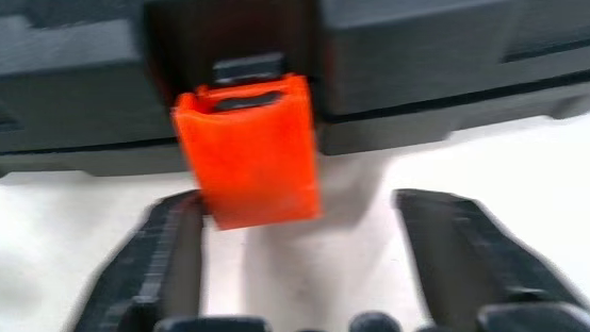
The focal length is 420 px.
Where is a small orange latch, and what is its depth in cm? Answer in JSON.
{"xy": [245, 135], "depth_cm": 8.6}
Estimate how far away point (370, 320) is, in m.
0.062
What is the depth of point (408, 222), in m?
0.104
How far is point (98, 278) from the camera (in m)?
0.068
